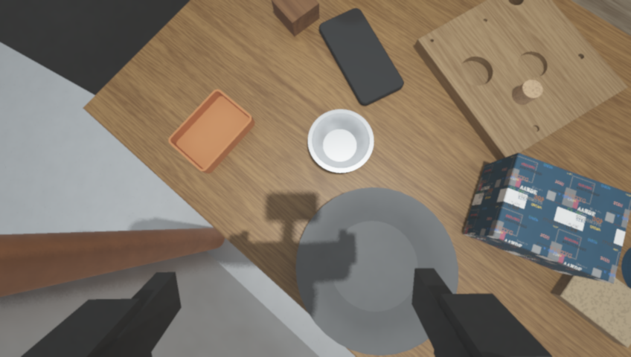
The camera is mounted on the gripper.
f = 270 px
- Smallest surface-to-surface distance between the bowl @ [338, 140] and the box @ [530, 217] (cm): 14.6
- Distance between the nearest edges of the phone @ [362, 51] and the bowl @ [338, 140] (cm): 2.9
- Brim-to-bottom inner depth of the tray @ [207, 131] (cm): 1.5
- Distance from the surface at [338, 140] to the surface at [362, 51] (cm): 13.5
